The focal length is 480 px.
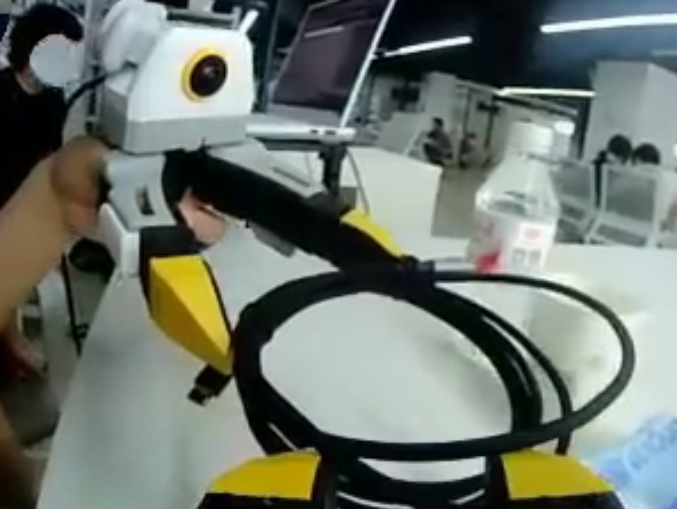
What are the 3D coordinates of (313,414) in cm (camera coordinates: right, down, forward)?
(-1.6, 9.2, 27.0)

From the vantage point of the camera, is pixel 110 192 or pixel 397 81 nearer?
pixel 110 192

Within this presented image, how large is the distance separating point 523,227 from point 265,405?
0.775 ft

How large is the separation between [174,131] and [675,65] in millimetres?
5825

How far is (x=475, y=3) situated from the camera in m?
4.892

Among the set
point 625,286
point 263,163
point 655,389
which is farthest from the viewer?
point 625,286

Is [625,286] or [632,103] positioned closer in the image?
[625,286]

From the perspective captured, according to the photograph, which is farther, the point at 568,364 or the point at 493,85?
the point at 493,85

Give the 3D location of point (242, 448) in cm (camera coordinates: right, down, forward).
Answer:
(-5.1, 9.9, 23.2)

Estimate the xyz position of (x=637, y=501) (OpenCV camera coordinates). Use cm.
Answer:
(13.8, 12.2, 17.8)

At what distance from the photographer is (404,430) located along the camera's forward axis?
26.4cm

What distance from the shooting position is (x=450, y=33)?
16.962 ft

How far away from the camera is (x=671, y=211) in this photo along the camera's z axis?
249.8 cm

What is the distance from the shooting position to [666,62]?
4166mm

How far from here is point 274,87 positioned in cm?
95.8

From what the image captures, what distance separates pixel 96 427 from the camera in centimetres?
22.3

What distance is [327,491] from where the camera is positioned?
9.1 cm

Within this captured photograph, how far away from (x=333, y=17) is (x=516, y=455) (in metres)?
0.847

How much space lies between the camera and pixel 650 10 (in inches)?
134.25

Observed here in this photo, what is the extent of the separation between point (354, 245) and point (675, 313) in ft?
1.592

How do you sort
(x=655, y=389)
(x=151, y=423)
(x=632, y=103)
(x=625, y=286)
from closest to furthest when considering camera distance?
(x=151, y=423) → (x=655, y=389) → (x=625, y=286) → (x=632, y=103)

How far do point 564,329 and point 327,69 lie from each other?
2.090 ft

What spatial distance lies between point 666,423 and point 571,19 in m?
5.270
